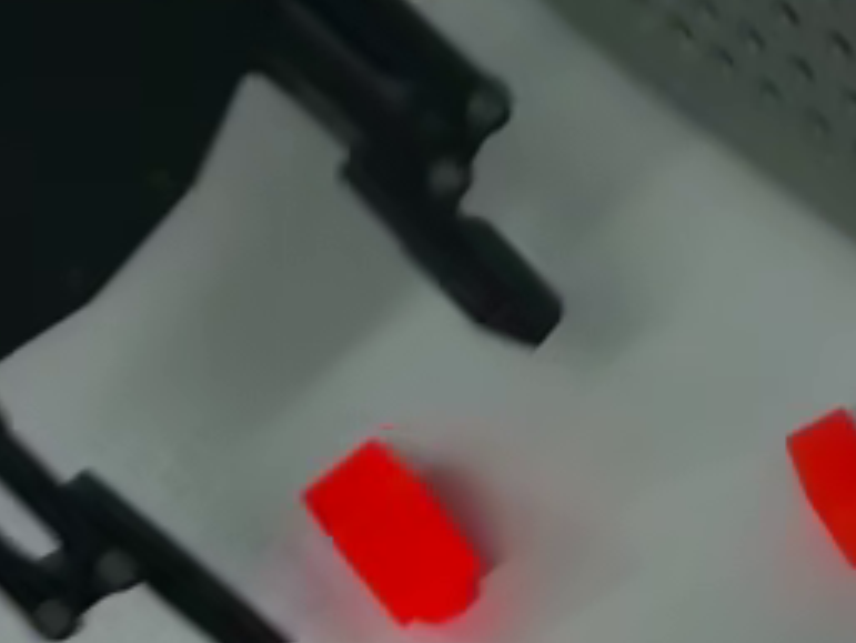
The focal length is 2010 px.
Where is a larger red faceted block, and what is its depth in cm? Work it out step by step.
Location: (368, 504)
Edges: (356, 573), (442, 505)
Size in the image = √((442 - 356)² + (573 - 505)²) = 110 px
Real size ≈ 1.7 cm
Depth = focal length · real size / size in the image = 2010 · 1.7 / 110 = 31.1 cm
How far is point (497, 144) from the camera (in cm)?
35.2
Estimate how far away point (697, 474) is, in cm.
30.5
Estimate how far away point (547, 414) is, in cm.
32.1
